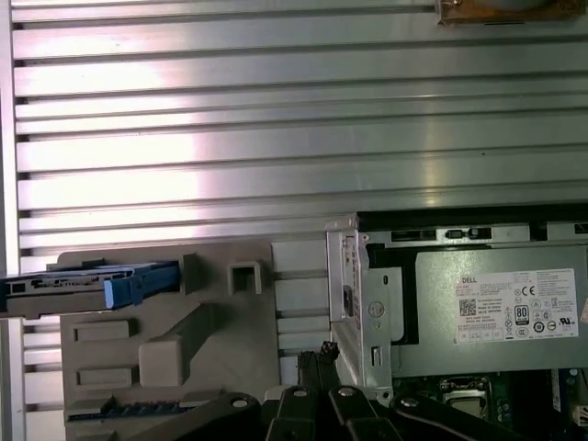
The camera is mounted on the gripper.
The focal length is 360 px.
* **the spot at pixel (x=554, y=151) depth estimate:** 39 centimeters
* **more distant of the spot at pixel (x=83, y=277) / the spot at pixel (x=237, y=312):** the spot at pixel (x=237, y=312)
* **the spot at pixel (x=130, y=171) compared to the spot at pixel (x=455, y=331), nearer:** the spot at pixel (x=455, y=331)
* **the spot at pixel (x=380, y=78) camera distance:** 38 centimeters
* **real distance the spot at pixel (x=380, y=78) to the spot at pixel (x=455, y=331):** 27 centimeters
